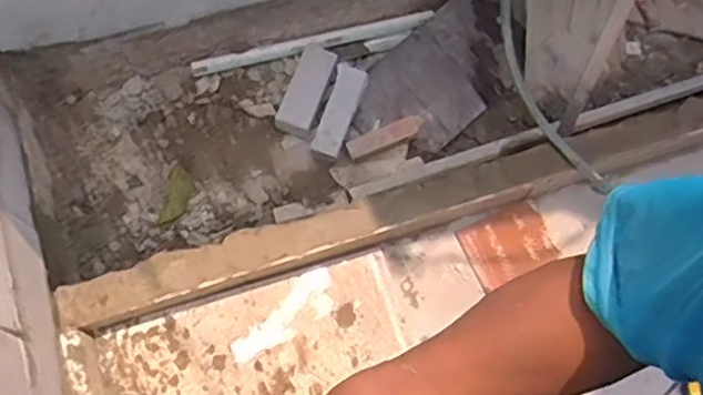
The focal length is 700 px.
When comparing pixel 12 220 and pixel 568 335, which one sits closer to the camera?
pixel 568 335

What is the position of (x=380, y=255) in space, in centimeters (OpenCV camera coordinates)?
(5.8, 11.5, 138.8)

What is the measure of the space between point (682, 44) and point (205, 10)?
1081mm

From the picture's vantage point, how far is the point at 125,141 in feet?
4.81

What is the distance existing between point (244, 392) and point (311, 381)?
0.406 feet

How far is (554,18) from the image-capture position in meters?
1.48

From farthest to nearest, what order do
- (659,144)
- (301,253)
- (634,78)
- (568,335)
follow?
(634,78), (659,144), (301,253), (568,335)

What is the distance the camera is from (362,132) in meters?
1.52

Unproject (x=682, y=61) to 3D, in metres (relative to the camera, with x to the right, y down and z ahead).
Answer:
(0.762, -0.313, 1.621)

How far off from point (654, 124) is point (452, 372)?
1.13m

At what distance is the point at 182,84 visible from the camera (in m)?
1.50

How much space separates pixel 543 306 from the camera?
0.46 meters

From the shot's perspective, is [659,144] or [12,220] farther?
[659,144]

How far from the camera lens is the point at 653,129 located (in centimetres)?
143.1

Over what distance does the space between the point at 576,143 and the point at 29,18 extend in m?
1.08

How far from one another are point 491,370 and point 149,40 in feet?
3.90

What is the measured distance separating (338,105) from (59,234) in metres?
0.61

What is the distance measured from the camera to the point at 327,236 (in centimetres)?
131.9

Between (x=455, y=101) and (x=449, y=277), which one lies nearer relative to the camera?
(x=449, y=277)

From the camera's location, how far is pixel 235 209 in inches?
57.97

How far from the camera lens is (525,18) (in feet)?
4.85

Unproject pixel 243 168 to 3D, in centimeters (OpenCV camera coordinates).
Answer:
(-22.8, -6.2, 148.7)

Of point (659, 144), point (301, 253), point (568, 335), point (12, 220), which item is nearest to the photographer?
point (568, 335)
